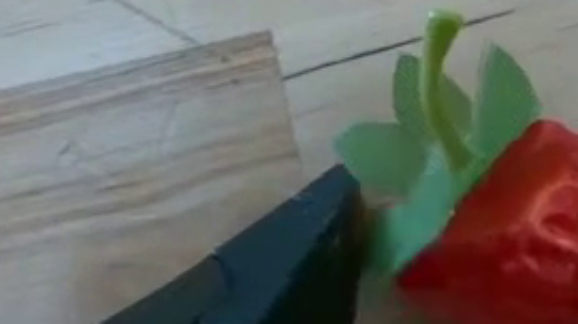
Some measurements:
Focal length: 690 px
Estimate how far from the lens the wooden table at 50,18 is. [centimetres] Format: JSON -> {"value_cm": 11.7}
Which one is deeper in the image, the spot at pixel 370,114 or the spot at pixel 314,244? Format: JSON -> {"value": "spot at pixel 370,114"}
Could you estimate how far the spot at pixel 348,109 is from the camera, in centimetres? Format: JSON -> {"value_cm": 11.1}
what is distance of the toy strawberry at 523,237 to the camera
[centimetres] Format: JSON -> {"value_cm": 8.2}
